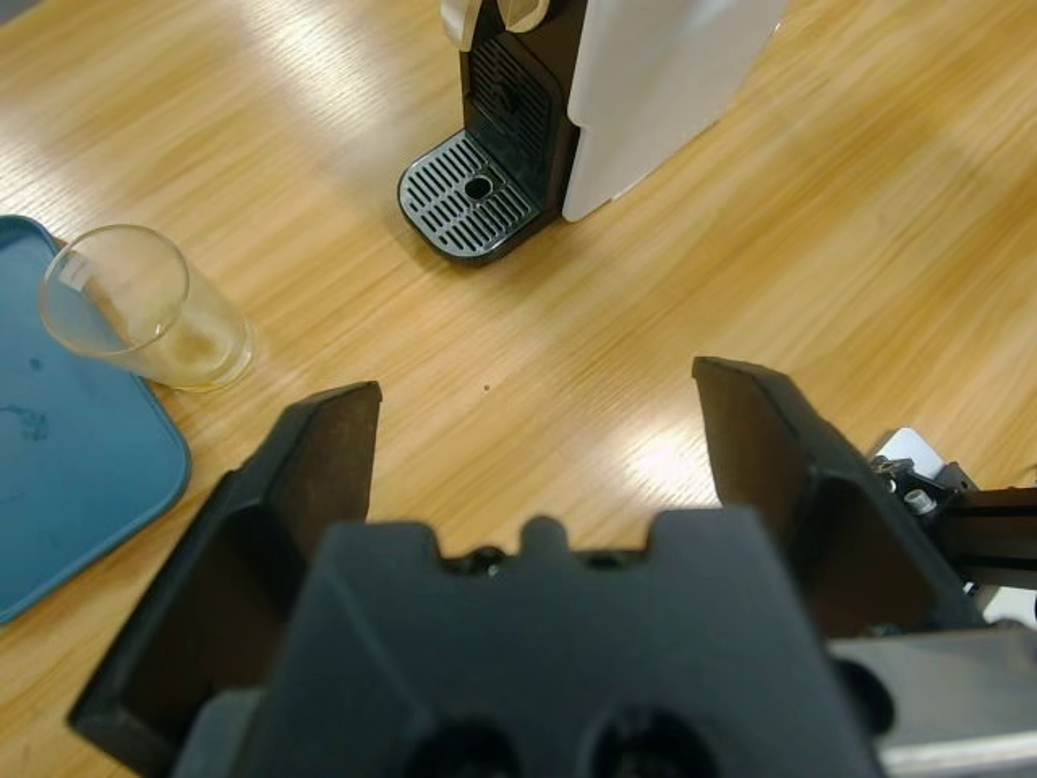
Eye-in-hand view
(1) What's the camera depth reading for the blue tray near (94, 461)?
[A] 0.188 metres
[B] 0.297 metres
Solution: [B] 0.297 metres
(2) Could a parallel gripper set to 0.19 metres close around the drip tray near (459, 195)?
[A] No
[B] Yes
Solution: [B] Yes
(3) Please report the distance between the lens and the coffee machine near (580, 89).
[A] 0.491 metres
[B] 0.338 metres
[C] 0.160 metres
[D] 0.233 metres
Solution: [D] 0.233 metres
